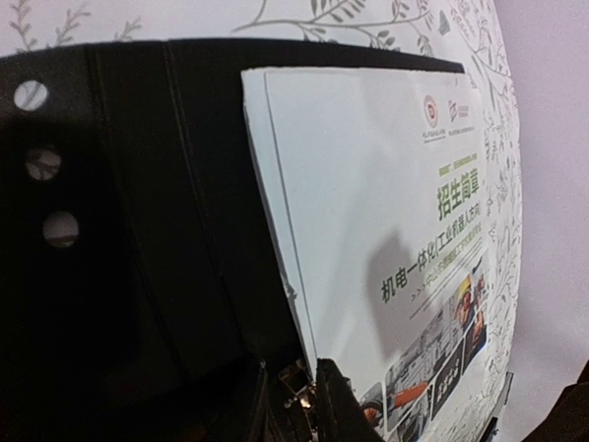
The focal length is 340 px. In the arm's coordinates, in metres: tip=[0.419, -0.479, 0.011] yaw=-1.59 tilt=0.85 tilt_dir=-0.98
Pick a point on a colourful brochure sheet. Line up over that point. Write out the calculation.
Colourful brochure sheet: at (393, 216)
Spot straight below the gripper: (274, 365)
Gap right in the image: about 0.065 m
Gap up in the image: about 0.047 m
Image right, in the arm's axes = (cos(yaw), sin(yaw)) = (cos(-1.59), sin(-1.59)) = (-0.019, -1.000)
Image up, in the arm's axes = (-sin(yaw), cos(yaw)) = (1.000, -0.019)
Move = gap right * image right + gap up * image up = 0.065 * (-0.019, -1.000) + 0.047 * (1.000, -0.019) = (0.046, -0.066) m
Goal = tip + move = (0.419, -0.479) + (0.046, -0.066) = (0.465, -0.545) m
Length of the move = sqrt(0.046^2 + (-0.066)^2) = 0.080 m
Lined up already (within 0.02 m)? 0.080 >= 0.02, so no
